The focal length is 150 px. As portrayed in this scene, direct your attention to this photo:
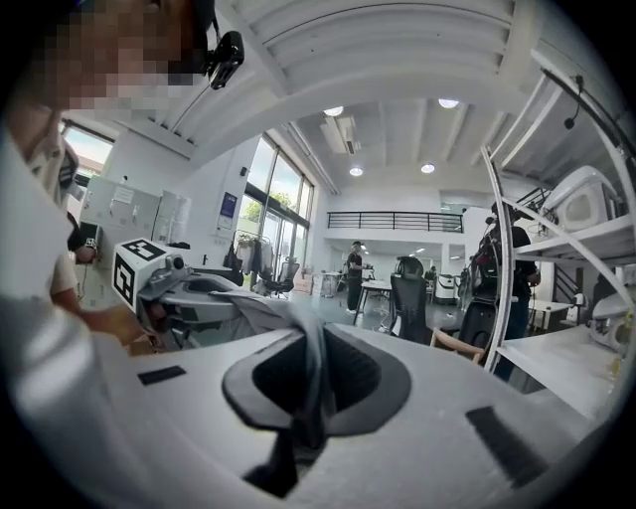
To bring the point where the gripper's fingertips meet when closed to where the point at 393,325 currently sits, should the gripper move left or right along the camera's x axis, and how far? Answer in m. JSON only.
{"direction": "right", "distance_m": 0.682}

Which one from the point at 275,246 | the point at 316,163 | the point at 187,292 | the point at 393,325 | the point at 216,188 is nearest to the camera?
the point at 187,292

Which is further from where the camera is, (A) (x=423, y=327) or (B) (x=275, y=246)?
(B) (x=275, y=246)

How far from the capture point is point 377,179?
6398 millimetres

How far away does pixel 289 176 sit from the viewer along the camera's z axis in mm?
4912

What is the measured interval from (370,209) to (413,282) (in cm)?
601.8

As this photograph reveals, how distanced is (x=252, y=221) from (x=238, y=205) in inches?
34.37

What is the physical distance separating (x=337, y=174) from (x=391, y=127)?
10.630ft

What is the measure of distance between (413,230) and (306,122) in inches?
222.52

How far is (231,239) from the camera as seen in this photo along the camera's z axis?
2.724m

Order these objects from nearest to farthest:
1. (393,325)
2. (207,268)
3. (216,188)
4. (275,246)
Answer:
(393,325) < (207,268) < (216,188) < (275,246)

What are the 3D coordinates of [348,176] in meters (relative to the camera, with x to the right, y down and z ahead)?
(1.344, -3.612, 6.862)

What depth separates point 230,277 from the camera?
243.7 cm

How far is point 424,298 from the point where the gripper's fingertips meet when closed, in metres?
1.145

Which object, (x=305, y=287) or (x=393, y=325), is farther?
(x=305, y=287)

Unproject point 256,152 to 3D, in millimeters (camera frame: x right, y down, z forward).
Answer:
(-1726, -2619, 3430)

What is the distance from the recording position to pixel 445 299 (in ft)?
13.779

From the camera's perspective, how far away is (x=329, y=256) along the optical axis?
24.081 ft

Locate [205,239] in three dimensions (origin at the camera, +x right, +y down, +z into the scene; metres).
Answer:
(-2.024, -0.187, 2.228)

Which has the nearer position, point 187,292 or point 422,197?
point 187,292

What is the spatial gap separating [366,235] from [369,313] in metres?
3.825

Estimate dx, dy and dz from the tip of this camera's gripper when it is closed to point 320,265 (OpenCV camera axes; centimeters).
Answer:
(-1.5, 67.7, 659.3)

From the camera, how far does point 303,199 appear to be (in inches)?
231.27

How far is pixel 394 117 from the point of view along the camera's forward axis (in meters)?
3.666

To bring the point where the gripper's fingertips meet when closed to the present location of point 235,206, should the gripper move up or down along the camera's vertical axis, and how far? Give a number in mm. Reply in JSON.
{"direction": "up", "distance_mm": 934}

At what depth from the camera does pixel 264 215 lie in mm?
3930

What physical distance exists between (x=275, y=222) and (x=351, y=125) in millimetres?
3827
